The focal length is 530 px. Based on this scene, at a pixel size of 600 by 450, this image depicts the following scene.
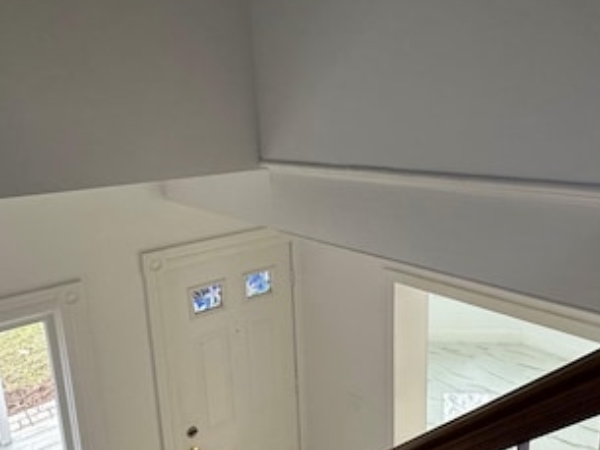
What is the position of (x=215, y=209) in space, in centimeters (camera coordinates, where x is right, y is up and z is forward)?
(-33, 6, 205)

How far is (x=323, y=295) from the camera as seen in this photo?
334 cm

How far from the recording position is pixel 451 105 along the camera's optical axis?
42.7 inches

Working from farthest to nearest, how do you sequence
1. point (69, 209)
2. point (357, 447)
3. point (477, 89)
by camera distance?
point (357, 447), point (69, 209), point (477, 89)

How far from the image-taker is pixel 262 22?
1481mm

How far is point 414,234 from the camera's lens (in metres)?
1.22

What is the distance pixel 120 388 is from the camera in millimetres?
2794

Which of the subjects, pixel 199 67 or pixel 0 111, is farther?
pixel 199 67

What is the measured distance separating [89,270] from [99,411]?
751 millimetres

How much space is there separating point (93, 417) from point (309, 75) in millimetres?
2208

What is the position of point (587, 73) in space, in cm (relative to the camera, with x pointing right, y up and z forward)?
(47, 25, 88)

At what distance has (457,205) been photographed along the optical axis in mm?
1129

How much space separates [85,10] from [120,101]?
0.22 meters

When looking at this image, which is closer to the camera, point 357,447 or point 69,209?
point 69,209

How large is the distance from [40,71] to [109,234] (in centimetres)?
155

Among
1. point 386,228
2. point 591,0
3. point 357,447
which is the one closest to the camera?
point 591,0

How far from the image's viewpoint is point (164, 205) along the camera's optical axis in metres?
2.83

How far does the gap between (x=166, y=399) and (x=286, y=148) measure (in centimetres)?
201

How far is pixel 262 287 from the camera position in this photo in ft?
10.9

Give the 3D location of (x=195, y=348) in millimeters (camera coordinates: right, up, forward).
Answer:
(-615, -724, 3060)

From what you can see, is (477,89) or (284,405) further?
(284,405)

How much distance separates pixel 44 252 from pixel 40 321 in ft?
1.13

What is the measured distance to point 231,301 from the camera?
125 inches
